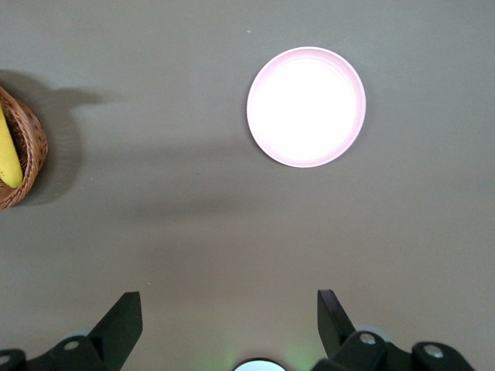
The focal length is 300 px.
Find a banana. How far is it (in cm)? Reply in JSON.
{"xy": [11, 171], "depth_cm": 50.6}
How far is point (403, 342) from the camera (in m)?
0.644
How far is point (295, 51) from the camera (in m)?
0.484
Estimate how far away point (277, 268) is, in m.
0.609
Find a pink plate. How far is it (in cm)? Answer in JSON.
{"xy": [306, 100], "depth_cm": 51.0}
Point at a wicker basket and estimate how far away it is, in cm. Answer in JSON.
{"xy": [28, 134], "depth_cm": 48.3}
